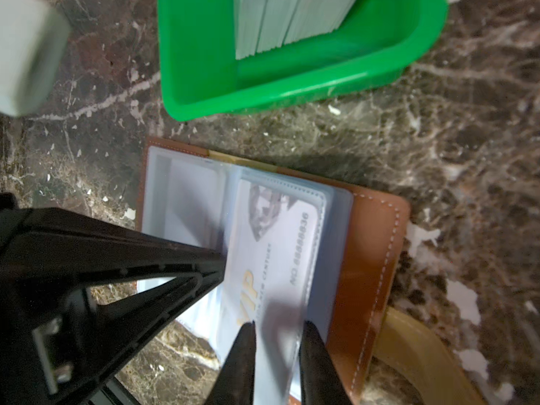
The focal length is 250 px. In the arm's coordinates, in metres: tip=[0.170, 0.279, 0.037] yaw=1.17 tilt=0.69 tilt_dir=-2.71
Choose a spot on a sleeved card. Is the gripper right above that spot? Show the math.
Sleeved card: pixel (280, 255)
Spot straight below the gripper: (274, 333)
Gap right in the image ~ 0.002 m
Gap up in the image ~ 0.028 m
Image right, in the arm's axes = (cos(yaw), sin(yaw)) = (cos(1.17), sin(1.17)) = (0.390, 0.921)
Image up, in the arm's axes = (-sin(yaw), cos(yaw)) = (-0.921, 0.390)
Move = gap right * image right + gap up * image up = 0.002 * (0.390, 0.921) + 0.028 * (-0.921, 0.390) = (-0.025, 0.013) m
Target = tip + move = (0.170, 0.279) + (-0.025, 0.013) = (0.145, 0.292) m
Length of the move = sqrt((-0.025)**2 + 0.013**2) = 0.028 m
Lined up (within 0.02 m)? 0.028 >= 0.02, so no
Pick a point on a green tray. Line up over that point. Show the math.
Green tray: pixel (193, 81)
Spot straight below the gripper: (274, 333)
Gap right in the image ~ -0.035 m
Gap up in the image ~ 0.096 m
Image right, in the arm's axes = (cos(yaw), sin(yaw)) = (cos(1.17), sin(1.17)) = (0.390, 0.921)
Image up, in the arm's axes = (-sin(yaw), cos(yaw)) = (-0.921, 0.390)
Move = gap right * image right + gap up * image up = -0.035 * (0.390, 0.921) + 0.096 * (-0.921, 0.390) = (-0.102, 0.005) m
Target = tip + move = (0.170, 0.279) + (-0.102, 0.005) = (0.068, 0.284) m
Length of the move = sqrt((-0.102)**2 + 0.005**2) = 0.102 m
Lined up already (within 0.02 m)? 0.102 >= 0.02, so no
